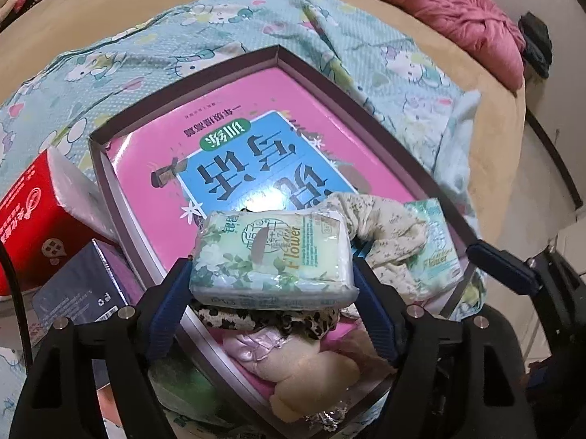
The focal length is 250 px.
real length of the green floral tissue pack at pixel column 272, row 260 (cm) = 7.1
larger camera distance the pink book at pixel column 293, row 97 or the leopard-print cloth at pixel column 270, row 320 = pink book
